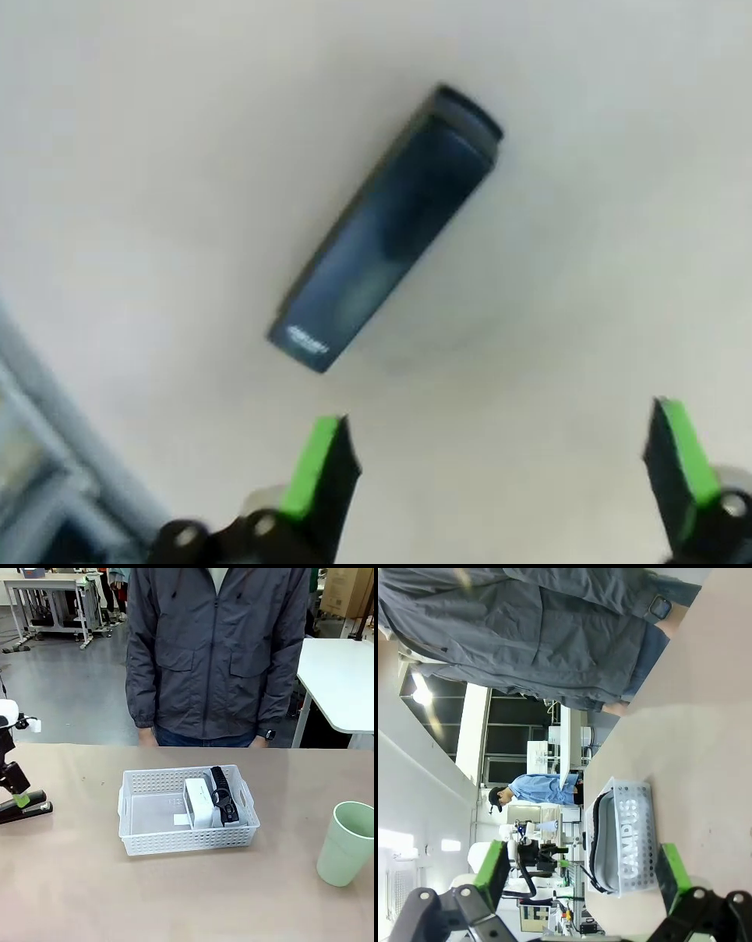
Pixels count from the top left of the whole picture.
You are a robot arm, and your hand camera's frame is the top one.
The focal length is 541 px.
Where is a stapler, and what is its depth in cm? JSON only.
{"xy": [386, 227], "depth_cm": 17.7}
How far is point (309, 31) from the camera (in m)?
0.198
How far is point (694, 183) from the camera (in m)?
0.224
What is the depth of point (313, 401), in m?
0.252
